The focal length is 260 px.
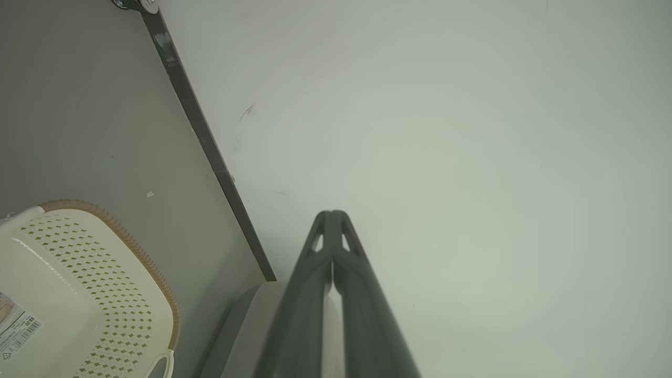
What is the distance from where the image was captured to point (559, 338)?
97.7cm

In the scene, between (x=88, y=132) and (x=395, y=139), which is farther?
(x=395, y=139)

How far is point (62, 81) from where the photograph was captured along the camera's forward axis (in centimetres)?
38.0

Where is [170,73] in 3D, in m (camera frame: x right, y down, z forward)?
(-0.396, -0.258, 0.602)

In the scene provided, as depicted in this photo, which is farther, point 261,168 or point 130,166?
point 261,168

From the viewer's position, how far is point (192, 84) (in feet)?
2.018

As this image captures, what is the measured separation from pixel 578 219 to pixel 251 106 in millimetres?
934

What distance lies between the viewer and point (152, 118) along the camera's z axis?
552 mm

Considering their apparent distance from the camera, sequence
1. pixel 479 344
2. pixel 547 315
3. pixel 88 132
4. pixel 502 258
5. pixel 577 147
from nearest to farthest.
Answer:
pixel 88 132, pixel 577 147, pixel 502 258, pixel 547 315, pixel 479 344

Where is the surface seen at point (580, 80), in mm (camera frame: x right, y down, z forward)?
(515, -212, 514)

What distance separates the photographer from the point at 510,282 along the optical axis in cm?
84.9

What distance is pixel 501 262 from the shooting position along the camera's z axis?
2.652ft

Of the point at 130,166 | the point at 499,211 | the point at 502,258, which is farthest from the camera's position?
the point at 502,258

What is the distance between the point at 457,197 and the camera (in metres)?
0.705

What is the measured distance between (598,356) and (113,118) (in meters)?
1.870

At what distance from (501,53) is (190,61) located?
68.0cm

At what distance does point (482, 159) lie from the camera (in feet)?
2.091

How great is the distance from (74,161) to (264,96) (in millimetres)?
377

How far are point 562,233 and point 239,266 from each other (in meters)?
0.982

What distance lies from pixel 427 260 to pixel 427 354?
0.676m

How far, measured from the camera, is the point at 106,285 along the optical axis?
36.7 cm

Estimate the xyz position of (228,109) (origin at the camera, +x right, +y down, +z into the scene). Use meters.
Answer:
(-0.272, -0.181, 0.642)

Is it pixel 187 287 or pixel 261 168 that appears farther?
pixel 261 168
